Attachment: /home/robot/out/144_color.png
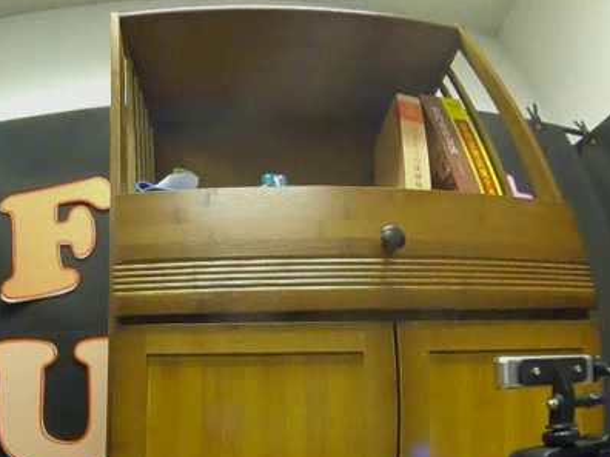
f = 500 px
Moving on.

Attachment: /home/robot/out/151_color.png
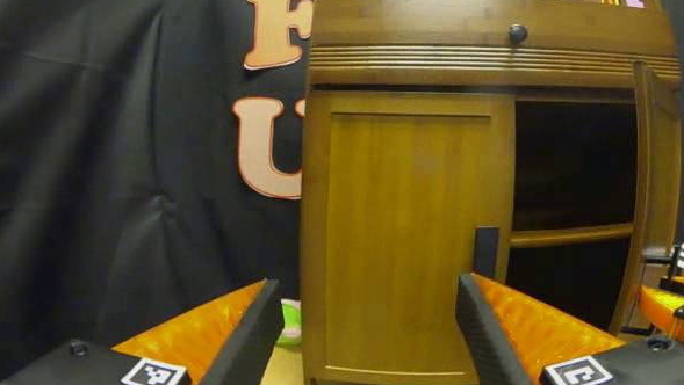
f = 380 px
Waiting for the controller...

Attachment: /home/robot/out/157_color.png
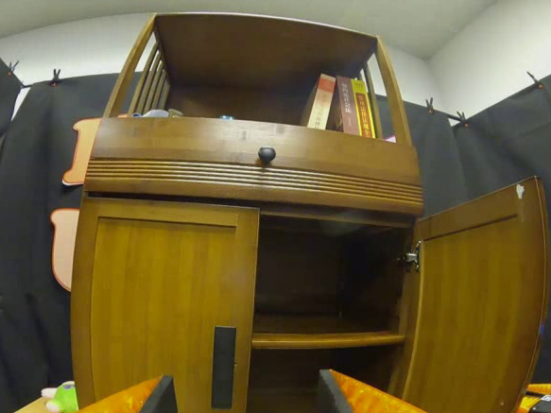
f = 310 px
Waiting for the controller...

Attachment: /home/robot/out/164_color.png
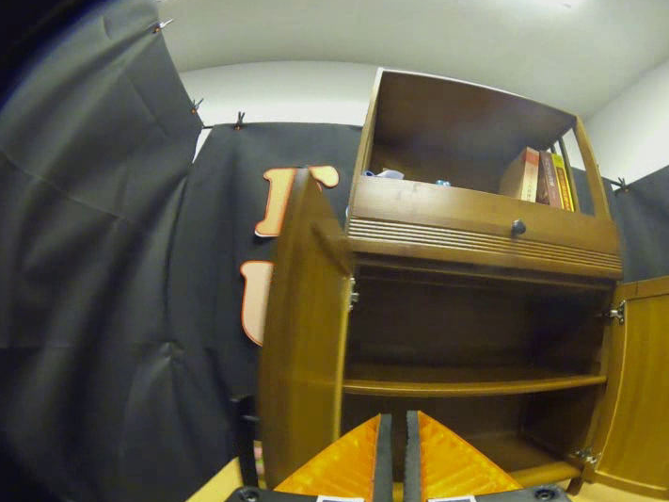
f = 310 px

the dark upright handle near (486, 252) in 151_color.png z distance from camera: 45.7 centimetres
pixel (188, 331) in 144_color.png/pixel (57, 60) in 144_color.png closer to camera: pixel (188, 331) in 144_color.png
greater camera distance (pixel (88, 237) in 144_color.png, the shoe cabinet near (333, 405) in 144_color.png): pixel (88, 237) in 144_color.png
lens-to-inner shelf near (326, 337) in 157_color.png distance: 45.2 centimetres
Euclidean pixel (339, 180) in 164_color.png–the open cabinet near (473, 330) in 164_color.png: 77.5 centimetres
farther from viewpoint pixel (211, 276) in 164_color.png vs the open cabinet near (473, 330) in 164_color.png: pixel (211, 276) in 164_color.png
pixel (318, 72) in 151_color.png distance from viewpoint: 48.1 centimetres
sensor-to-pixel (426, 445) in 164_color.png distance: 8.8 centimetres
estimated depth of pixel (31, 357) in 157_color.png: 70.2 centimetres
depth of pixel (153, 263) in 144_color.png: 48.2 centimetres
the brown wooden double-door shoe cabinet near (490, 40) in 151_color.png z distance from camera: 43.4 centimetres
